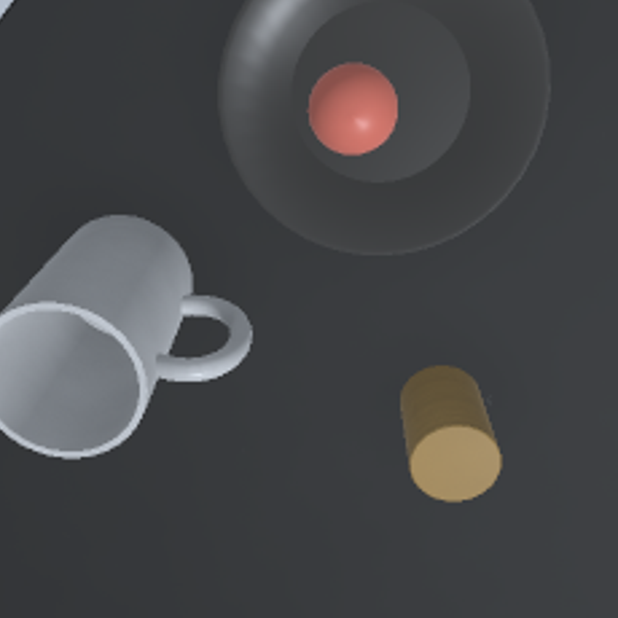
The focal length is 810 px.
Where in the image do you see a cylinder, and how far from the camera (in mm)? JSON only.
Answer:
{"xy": [447, 433], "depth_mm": 383}

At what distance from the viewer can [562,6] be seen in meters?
0.362

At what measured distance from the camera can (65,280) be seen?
325 mm

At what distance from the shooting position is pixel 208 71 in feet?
1.237

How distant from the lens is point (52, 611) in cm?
51.6

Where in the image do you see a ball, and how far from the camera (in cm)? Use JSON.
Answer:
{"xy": [353, 108], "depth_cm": 34.0}

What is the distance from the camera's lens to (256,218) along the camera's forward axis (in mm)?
406

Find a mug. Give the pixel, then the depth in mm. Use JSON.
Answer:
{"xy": [79, 364], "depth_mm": 394}

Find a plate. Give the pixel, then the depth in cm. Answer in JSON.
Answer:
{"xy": [439, 71], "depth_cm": 37.1}

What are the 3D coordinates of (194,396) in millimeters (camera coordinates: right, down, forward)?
(-64, 48, 449)

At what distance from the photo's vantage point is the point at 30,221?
0.410 metres

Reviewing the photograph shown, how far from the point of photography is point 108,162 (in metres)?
0.396

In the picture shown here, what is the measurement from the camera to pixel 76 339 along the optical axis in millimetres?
409
